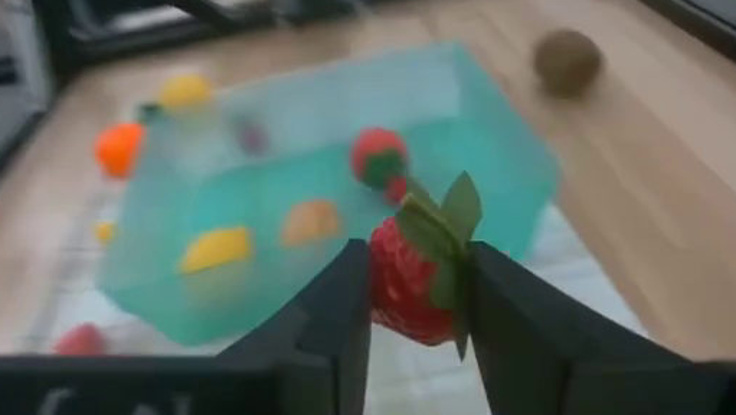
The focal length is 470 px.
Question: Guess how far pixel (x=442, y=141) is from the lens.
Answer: around 39.0 centimeters

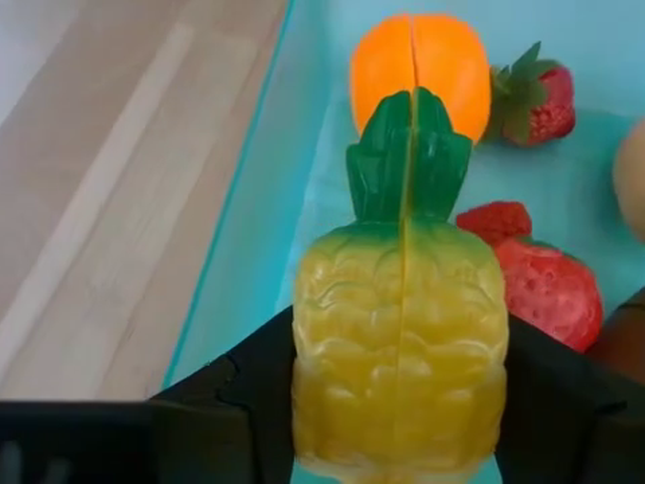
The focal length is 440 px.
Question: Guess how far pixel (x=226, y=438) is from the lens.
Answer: around 5.6 centimeters

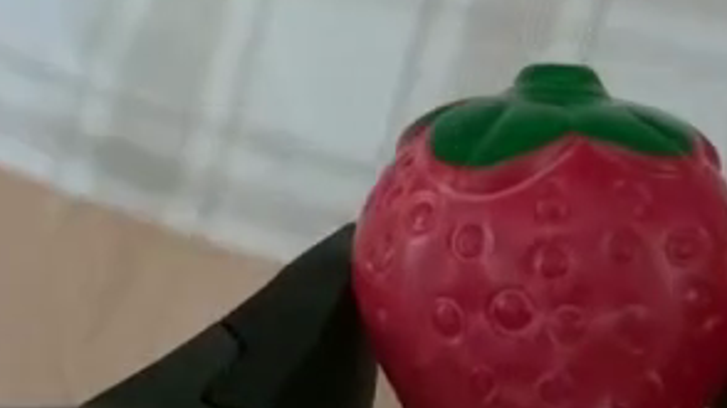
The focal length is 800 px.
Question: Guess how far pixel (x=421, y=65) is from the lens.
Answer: around 17.5 centimeters

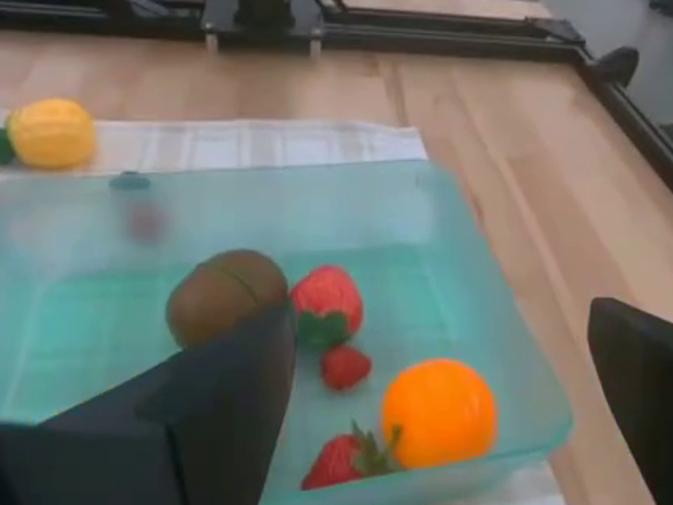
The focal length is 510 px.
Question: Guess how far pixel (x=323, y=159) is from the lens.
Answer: around 42.7 centimeters

